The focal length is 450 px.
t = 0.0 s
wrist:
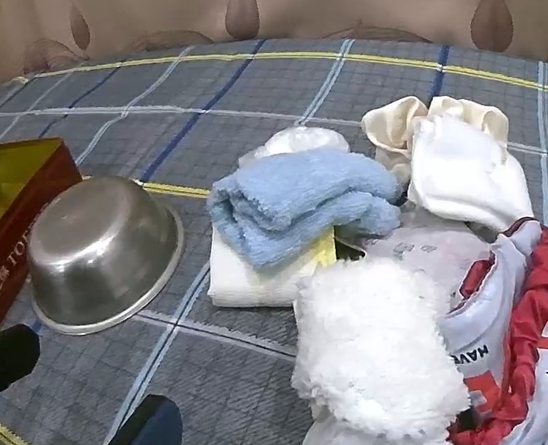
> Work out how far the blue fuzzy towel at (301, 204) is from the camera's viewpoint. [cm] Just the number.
22.3
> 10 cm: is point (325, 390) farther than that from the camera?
Yes
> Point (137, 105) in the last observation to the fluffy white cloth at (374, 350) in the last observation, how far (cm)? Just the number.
40.8
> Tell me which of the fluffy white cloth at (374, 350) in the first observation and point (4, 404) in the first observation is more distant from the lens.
point (4, 404) in the first observation
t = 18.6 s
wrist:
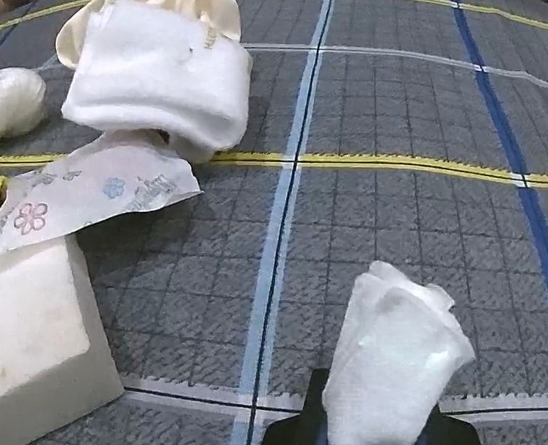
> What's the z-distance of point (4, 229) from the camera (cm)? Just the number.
13.7
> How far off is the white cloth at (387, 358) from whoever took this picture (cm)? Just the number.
8.8
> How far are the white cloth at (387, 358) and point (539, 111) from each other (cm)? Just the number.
20.5
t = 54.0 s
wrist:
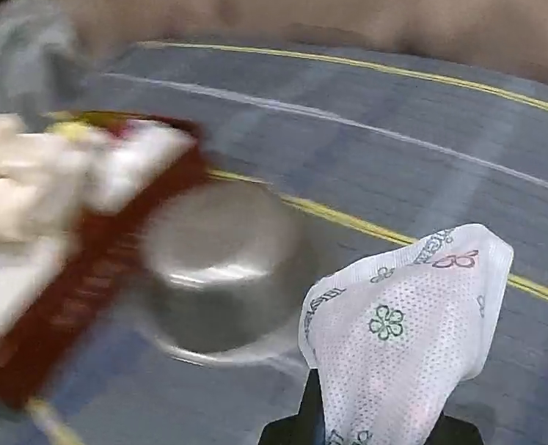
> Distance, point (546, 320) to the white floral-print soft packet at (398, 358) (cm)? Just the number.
17.0
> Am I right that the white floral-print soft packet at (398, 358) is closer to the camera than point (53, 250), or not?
Yes
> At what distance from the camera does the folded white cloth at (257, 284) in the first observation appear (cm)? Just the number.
24.2
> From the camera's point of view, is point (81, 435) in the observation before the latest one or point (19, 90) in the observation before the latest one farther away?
point (19, 90) in the observation before the latest one
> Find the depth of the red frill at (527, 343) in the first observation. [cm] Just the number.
16.4
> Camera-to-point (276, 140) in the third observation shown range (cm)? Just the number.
38.3
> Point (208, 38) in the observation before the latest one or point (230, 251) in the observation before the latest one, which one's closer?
point (230, 251) in the observation before the latest one
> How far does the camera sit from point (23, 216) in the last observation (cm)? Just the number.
24.7
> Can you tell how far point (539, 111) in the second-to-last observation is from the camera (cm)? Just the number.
22.1
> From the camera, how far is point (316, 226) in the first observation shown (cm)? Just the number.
23.2
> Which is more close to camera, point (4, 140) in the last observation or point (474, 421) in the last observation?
point (474, 421) in the last observation
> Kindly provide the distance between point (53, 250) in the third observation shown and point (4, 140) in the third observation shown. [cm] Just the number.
8.8
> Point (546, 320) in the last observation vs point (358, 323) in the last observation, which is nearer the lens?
point (358, 323) in the last observation
